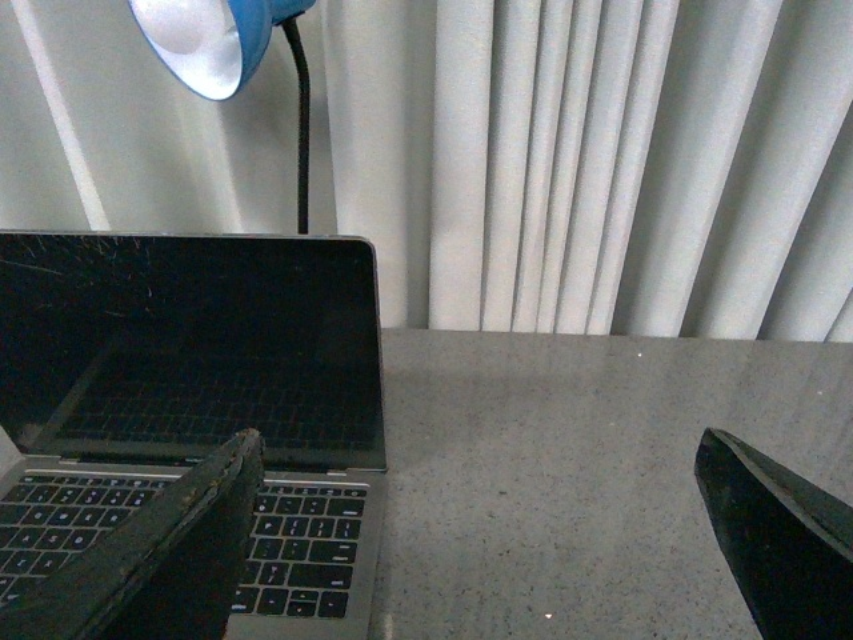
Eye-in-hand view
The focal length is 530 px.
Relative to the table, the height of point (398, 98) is 0.255 meters.
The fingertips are 0.257 meters off the table.
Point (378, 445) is 0.038 meters above the table.
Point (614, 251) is 0.108 meters above the table.
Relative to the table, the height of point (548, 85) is 0.272 meters.
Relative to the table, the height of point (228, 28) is 0.317 meters.
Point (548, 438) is 0.000 meters above the table.
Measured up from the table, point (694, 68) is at 0.285 meters.
